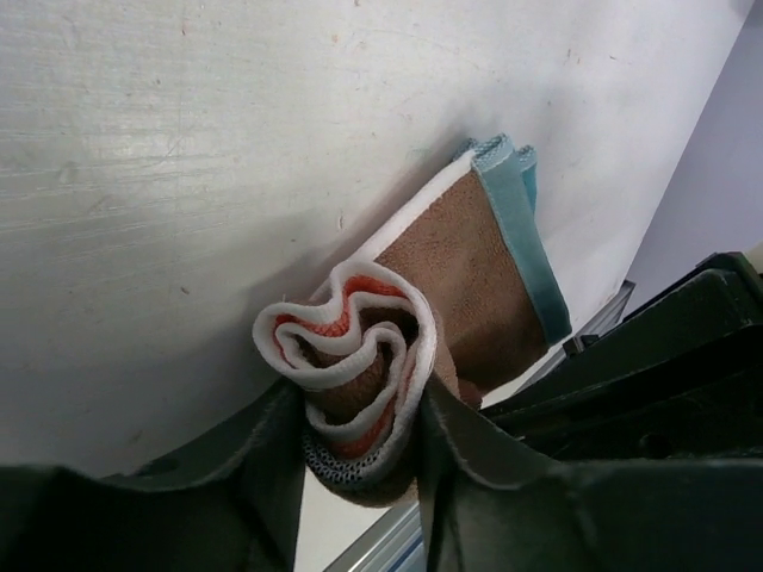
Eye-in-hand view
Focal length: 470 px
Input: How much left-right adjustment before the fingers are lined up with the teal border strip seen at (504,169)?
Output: right by 0.048 metres
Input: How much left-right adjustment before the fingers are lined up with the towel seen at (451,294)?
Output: right by 0.031 metres
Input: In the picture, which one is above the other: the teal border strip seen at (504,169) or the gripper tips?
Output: the teal border strip seen at (504,169)
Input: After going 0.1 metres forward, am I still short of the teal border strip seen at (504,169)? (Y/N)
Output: N
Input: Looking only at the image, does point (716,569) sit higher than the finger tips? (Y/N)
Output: N
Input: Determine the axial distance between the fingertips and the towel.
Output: 0.032 metres
